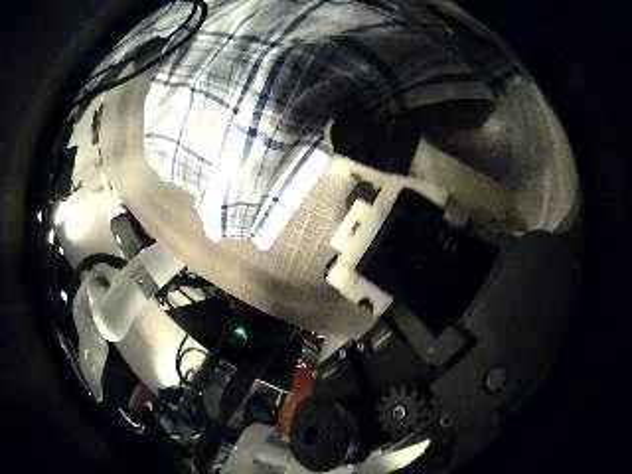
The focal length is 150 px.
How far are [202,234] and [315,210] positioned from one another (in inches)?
4.21

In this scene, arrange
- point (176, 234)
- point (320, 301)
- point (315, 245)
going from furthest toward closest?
point (176, 234), point (320, 301), point (315, 245)

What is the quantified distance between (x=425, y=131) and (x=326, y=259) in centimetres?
8.0

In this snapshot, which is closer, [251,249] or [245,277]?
[251,249]

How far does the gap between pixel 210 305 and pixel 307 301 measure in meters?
0.48

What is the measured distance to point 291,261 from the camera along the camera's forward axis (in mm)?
96

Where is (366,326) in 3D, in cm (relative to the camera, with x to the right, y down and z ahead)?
(5.0, 8.5, 11.6)

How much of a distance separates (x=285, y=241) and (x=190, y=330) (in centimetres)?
39.5

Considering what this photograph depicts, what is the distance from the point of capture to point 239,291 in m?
0.15

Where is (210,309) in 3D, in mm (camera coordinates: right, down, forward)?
(-323, 245, 390)

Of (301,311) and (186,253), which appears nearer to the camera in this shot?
(301,311)

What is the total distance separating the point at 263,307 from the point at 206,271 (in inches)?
3.18

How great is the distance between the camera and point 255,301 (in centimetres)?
14.7

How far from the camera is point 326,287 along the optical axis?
0.10m

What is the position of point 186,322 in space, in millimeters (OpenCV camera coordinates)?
(-317, 230, 270)

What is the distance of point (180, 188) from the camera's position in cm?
9.5

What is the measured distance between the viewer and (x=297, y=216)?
3.04 inches

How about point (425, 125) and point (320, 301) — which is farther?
point (320, 301)

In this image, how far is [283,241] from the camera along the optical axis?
0.293 feet

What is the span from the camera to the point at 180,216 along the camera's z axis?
11.3cm

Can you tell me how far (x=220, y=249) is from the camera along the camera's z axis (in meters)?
0.12

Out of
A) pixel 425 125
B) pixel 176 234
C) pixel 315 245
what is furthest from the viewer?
pixel 176 234

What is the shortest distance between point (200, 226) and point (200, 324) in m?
0.37
